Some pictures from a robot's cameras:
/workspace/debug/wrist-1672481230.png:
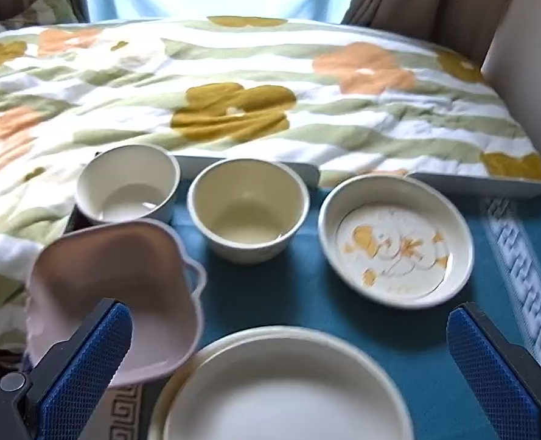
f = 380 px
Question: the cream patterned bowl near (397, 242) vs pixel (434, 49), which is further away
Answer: pixel (434, 49)

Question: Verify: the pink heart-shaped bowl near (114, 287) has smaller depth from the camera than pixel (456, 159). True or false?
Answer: true

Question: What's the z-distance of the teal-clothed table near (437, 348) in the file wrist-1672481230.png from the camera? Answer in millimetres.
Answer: around 321 mm

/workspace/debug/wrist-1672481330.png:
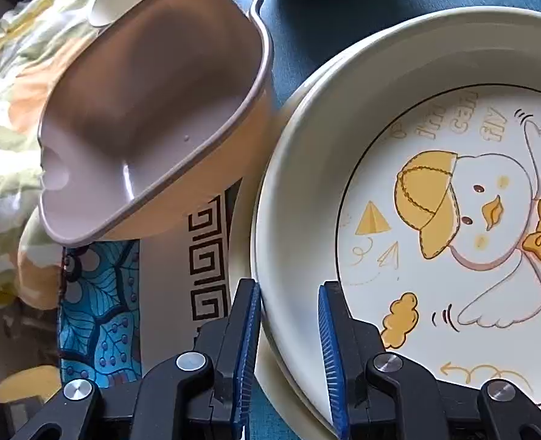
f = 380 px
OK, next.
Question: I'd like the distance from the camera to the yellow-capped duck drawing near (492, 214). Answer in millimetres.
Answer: around 121 mm

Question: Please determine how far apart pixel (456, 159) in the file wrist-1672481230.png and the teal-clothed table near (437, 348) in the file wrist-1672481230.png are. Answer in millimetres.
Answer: around 578 mm

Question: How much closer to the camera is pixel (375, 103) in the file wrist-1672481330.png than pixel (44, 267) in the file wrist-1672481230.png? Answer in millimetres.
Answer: 145 mm

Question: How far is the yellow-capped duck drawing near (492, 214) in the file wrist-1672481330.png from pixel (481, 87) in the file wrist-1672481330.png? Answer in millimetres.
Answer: around 55 mm

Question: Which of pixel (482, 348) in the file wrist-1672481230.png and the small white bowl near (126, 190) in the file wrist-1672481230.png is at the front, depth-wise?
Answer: pixel (482, 348) in the file wrist-1672481230.png

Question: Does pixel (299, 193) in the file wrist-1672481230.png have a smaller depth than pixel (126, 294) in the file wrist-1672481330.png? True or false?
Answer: false

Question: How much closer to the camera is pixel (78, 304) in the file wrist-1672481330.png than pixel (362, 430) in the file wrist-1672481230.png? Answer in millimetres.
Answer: 41 mm

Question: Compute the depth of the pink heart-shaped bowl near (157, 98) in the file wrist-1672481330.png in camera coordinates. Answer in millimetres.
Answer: around 239 mm

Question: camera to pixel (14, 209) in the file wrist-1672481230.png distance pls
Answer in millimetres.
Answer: around 579 mm

